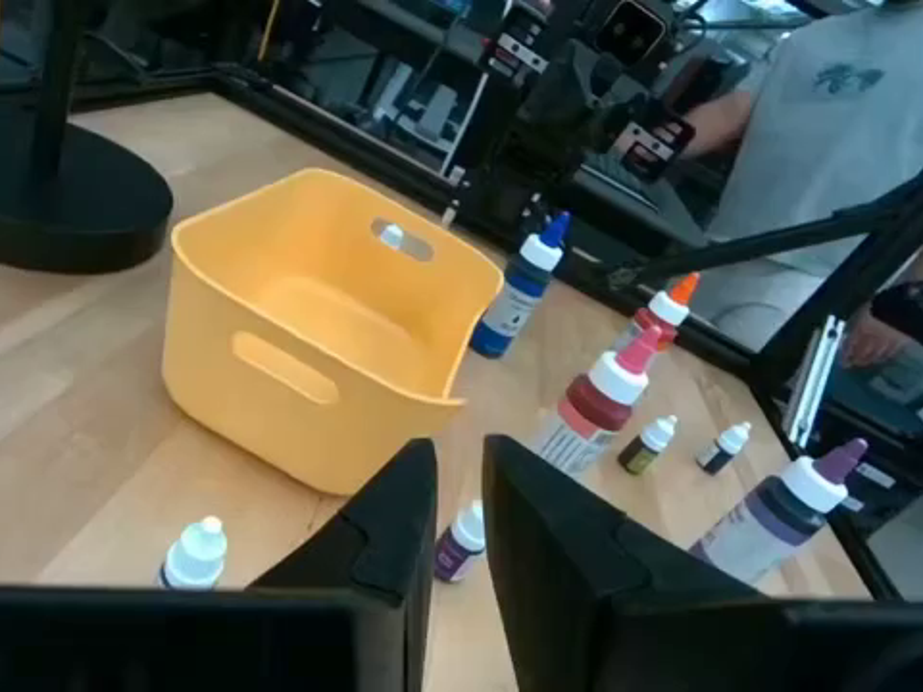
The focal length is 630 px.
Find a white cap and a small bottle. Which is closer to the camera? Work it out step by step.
White cap: at (199, 550), depth: about 19.5 cm
Small bottle: at (527, 271), depth: about 44.4 cm
Depths: 19.5 < 44.4
Answer: white cap
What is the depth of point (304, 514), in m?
0.264
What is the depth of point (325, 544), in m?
0.065
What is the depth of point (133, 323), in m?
0.302
